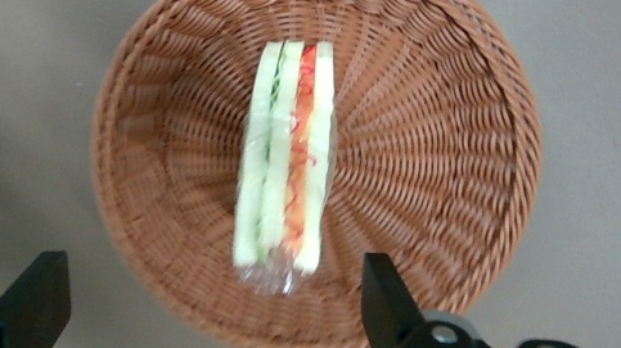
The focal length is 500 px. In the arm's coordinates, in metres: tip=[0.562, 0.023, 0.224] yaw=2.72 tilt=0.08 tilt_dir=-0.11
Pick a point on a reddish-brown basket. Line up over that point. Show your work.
Reddish-brown basket: pixel (437, 161)
Spot straight below the gripper: (252, 145)
Gap right in the image ≈ 0.129 m
Gap up in the image ≈ -0.031 m
Image right, in the arm's axes = (cos(yaw), sin(yaw)) = (cos(2.72), sin(2.72)) = (-0.912, 0.409)
Image up, in the arm's axes = (-sin(yaw), cos(yaw)) = (-0.409, -0.912)
Move = gap right × image right + gap up × image up = 0.129 × (-0.912, 0.409) + (-0.031) × (-0.409, -0.912) = (-0.105, 0.081) m
Target = tip + move = (0.562, 0.023) + (-0.105, 0.081) = (0.457, 0.104) m
Distance to move = √((-0.105)² + 0.081²) = 0.133 m
Lined up already (within 0.02 m)? 0.133 ≥ 0.02, so no
